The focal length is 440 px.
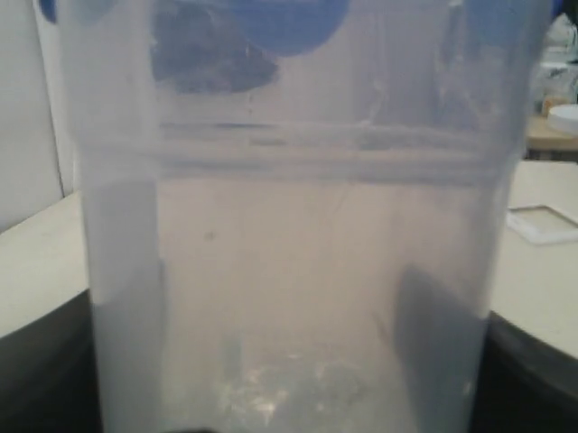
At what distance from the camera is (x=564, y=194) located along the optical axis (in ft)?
1.875

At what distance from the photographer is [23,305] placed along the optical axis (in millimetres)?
378

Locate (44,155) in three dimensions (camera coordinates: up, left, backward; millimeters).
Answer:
(52, 312, -577)

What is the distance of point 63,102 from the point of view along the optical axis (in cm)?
59.9

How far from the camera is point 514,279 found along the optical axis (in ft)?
1.297

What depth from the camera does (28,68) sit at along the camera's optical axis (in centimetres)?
54.9

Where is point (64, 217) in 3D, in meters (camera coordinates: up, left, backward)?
(-0.026, 0.269, -0.543)

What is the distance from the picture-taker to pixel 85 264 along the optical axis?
435mm

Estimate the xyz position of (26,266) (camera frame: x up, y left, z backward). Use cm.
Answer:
(-6.9, 25.4, -43.8)

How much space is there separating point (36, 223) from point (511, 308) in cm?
50.8

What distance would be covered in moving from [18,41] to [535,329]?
610 millimetres

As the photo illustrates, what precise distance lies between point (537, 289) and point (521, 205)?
196mm

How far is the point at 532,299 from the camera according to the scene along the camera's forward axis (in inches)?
14.47

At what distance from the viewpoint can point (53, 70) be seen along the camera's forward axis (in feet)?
1.892

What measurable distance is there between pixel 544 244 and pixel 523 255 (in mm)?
38

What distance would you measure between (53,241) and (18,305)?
118mm

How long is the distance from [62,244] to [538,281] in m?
0.466

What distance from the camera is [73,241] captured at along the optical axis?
483mm
